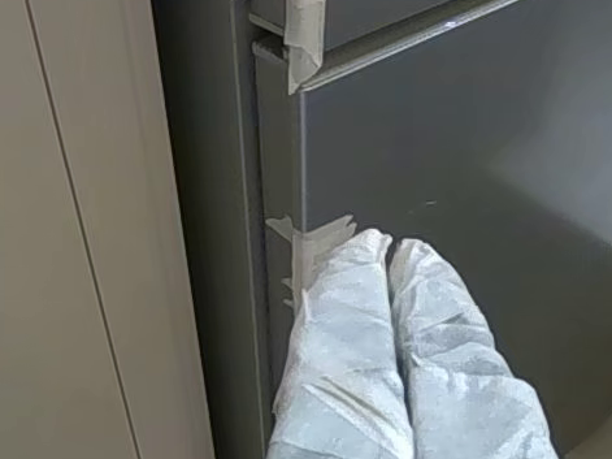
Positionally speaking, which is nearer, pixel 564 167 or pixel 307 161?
pixel 307 161

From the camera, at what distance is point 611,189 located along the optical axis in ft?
2.53

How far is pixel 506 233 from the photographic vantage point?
2.220 ft

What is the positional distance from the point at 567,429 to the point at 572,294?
34.0 centimetres

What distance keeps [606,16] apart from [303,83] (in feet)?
0.92

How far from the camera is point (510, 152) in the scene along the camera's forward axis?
613 millimetres

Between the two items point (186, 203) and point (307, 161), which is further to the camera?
point (186, 203)

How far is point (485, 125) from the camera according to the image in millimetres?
574

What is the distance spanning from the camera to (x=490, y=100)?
1.837ft

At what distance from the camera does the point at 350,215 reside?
520 mm

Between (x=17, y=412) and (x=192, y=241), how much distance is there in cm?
16.2

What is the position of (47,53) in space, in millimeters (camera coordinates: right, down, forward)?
(-127, -85, 430)

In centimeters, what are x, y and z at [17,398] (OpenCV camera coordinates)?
(-18.1, 10.6, 52.9)

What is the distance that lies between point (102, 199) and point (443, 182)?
0.729ft

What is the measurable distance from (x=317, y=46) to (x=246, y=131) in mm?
75

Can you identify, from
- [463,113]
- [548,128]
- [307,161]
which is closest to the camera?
[307,161]

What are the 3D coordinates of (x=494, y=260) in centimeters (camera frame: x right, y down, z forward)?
(15.2, 2.5, 68.7)

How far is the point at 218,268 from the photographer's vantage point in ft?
1.95

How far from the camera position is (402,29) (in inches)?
19.35

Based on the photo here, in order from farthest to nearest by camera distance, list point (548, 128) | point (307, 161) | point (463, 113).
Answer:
point (548, 128) → point (463, 113) → point (307, 161)

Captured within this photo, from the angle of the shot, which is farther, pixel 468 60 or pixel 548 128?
pixel 548 128

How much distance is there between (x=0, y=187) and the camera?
448mm

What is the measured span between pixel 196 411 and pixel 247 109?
280 millimetres
